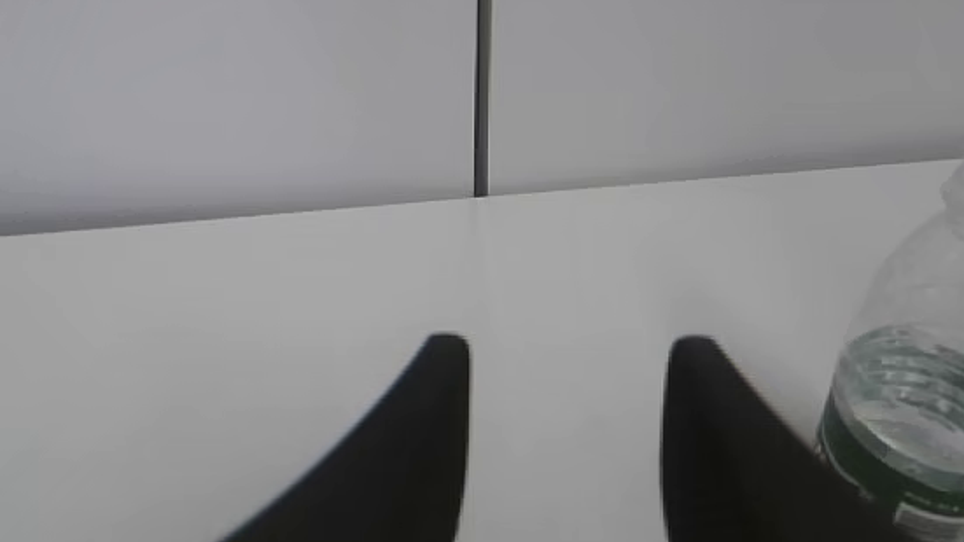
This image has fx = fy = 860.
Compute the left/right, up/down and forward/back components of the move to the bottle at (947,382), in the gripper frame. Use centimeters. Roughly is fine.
It's 11 centimeters right, 8 centimeters down and 10 centimeters forward in the gripper's frame.
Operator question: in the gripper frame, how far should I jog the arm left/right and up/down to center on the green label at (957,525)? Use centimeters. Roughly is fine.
Shift 11 centimeters right and 11 centimeters down.
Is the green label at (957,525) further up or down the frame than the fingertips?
The green label at (957,525) is further down in the frame.
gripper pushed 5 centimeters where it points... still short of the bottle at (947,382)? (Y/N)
Y
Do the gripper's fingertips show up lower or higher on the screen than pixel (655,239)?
The gripper's fingertips are lower in the frame.
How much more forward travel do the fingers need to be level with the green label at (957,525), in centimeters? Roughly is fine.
About 9 centimeters.
